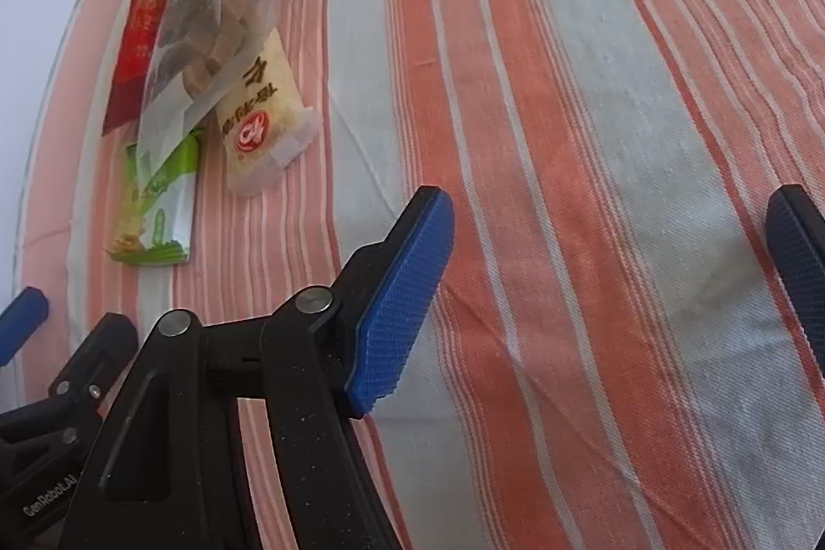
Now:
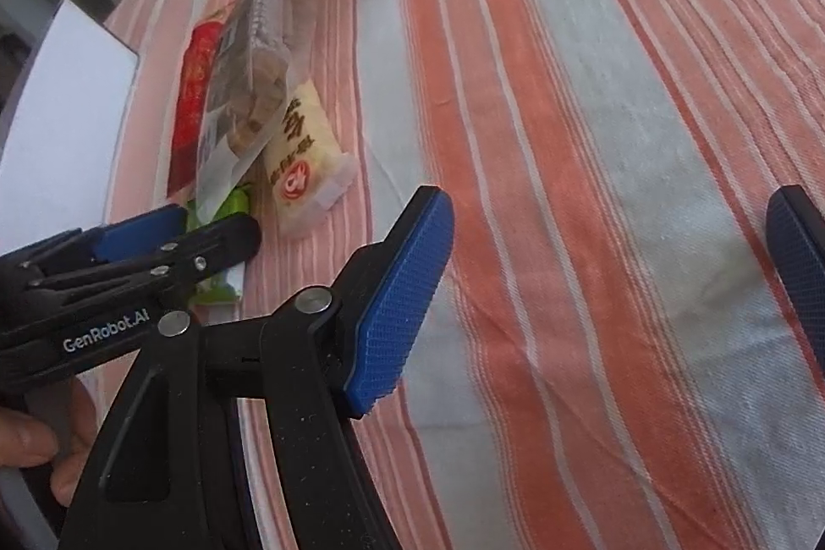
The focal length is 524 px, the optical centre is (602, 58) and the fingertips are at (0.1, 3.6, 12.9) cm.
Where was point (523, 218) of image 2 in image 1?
[510, 200]
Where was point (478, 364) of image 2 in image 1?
[451, 354]
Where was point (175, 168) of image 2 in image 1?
[115, 103]
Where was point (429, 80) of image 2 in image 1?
[409, 40]
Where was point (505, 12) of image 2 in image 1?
out of view
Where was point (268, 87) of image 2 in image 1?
[232, 25]
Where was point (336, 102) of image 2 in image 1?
[300, 50]
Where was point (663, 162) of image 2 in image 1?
[666, 155]
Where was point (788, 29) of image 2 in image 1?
[797, 33]
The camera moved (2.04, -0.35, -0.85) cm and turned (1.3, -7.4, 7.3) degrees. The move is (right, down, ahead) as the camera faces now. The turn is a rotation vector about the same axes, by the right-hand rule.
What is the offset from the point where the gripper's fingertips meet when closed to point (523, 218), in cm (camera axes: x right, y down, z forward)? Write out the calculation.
In image 1: (510, 200)
Lens distortion: small
Corrected for the turn = (510, 200) rotated by (-1.3, 7.4, -7.3) degrees = (597, 217)
Shift in x = 597 - 523 = 74 px
Pixels from centre = 597 - 602 = -5 px
Depth = (focal length · move right - pixels from centre · move ahead) / shift = (524 · 2.04 - (-5) · (-0.85)) / 74 = (1068.96 - 4.25) / 74 = 1064.71 / 74 = 14.4 cm
Right of the camera ≈ -2.3 cm
Down from the camera ≈ 4.6 cm
From the fingertips = (right, down, depth) - fingertips = (-2.3, 4.6, 14.4) - (0.1, 3.6, 12.9) = (-2.4, 1.0, 1.5) cm
Between the fingers? maybe
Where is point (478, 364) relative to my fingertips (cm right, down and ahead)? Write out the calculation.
In image 1: (451, 354)
Lens distortion: large, but it mostly cancels out here
Corrected for the turn = (451, 354) rotated by (-1.3, 7.4, -7.3) degrees = (559, 375)
Shift in x = 559 - 478 = 81 px
Pixels from centre = 559 - 602 = -43 px
Depth = (focal length · move right - pixels from centre · move ahead) / shift = (524 · 2.04 - (-43) · (-0.85)) / 81 = (1068.96 - 36.55) / 81 = 1032.41 / 81 = 12.7 cm
Right of the camera ≈ -3.5 cm
Down from the camera ≈ 8.7 cm
From the fingertips = (right, down, depth) - fingertips = (-3.5, 8.7, 12.7) - (0.1, 3.6, 12.9) = (-3.6, 5.1, -0.2) cm
Between the fingers? no
